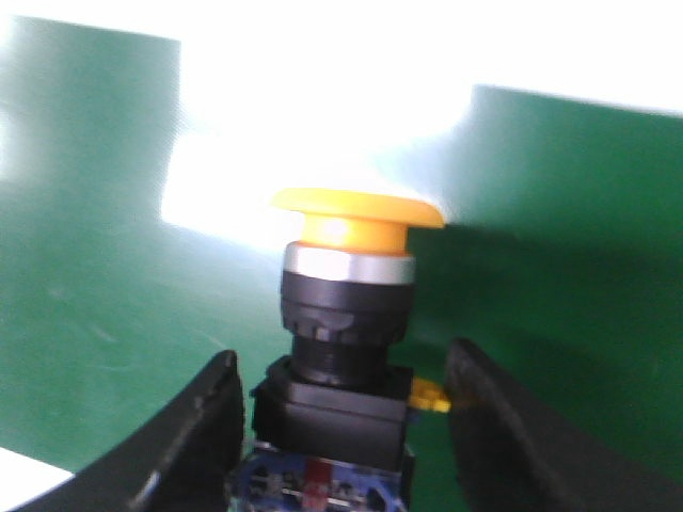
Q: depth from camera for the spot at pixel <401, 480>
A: ~0.097 meters.
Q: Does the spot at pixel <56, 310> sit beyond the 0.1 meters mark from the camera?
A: Yes.
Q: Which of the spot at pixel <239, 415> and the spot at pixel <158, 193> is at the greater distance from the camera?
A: The spot at pixel <158, 193>.
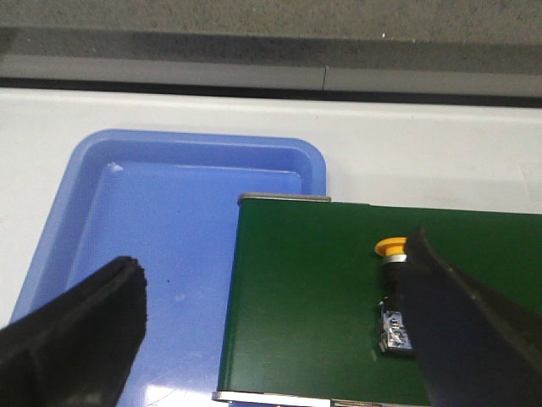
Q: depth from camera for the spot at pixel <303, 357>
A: ~0.289 meters.
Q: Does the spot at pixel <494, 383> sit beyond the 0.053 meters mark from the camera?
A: Yes.
